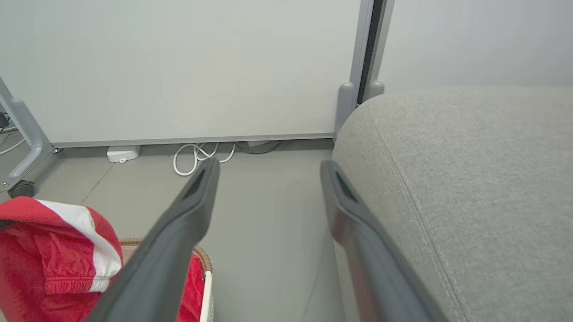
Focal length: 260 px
Has the point at <291, 122> got more than 60 centimetres of space between it and the camera?
=> Yes.
Looking at this photo, what's the depth of the point at <454, 132>?
=> Approximately 29.3 centimetres.
How far does the camera sit from the point at <202, 22>?
=> Approximately 56.5 centimetres.
